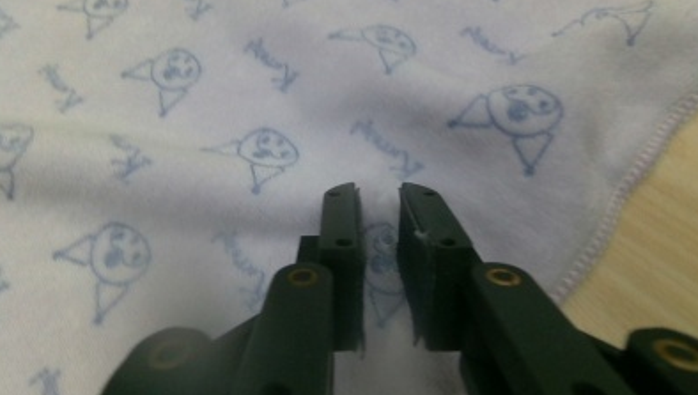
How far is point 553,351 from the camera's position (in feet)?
0.175

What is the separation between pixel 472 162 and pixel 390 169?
2.5cm

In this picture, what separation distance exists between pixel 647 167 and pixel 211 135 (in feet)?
0.456

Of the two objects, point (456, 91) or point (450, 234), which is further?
point (456, 91)

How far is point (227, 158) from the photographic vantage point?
131mm

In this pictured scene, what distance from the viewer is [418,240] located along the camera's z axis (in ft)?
0.274

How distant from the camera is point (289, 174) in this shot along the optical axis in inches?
4.97

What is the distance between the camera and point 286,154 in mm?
132

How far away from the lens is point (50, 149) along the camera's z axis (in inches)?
5.13

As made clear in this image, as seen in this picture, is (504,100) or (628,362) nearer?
(628,362)

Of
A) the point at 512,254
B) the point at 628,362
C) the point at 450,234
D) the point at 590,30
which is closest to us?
the point at 628,362

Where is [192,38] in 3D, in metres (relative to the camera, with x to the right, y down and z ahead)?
(-0.067, -0.069, 0.163)

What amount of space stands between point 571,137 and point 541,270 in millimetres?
43

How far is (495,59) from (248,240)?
0.354 ft

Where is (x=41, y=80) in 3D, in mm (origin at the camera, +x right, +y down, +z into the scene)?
(-133, -51, 162)

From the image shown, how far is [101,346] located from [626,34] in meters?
0.194

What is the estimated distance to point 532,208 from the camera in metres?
0.109

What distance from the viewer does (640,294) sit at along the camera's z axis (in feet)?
0.365

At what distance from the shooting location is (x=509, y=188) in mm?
113

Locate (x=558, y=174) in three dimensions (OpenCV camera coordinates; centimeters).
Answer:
(6.0, -0.7, 11.1)

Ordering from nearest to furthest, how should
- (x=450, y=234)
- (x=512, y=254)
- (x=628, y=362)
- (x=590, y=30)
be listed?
1. (x=628, y=362)
2. (x=450, y=234)
3. (x=512, y=254)
4. (x=590, y=30)

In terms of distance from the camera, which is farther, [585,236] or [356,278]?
[585,236]

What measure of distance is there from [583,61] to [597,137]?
3.2 centimetres
